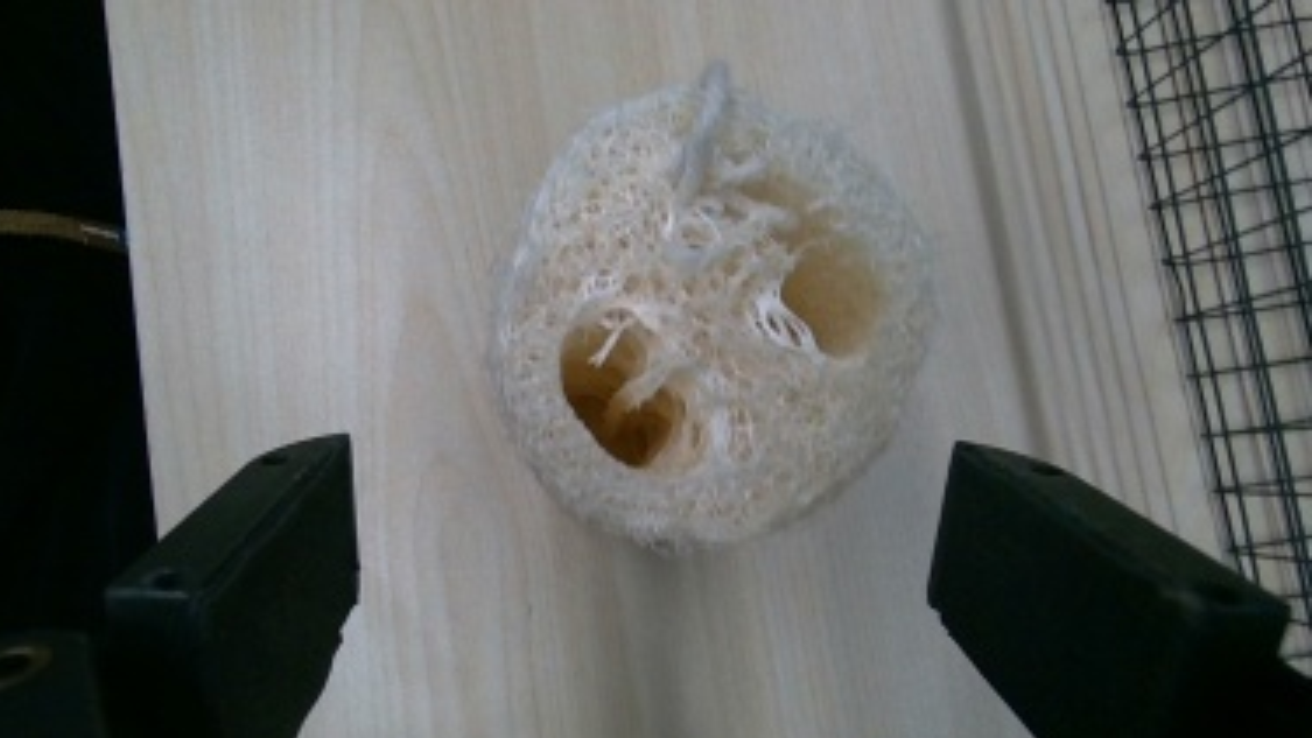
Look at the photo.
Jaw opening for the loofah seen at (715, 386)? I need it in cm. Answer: About 5.8 centimeters
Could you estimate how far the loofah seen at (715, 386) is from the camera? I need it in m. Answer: About 0.102 meters
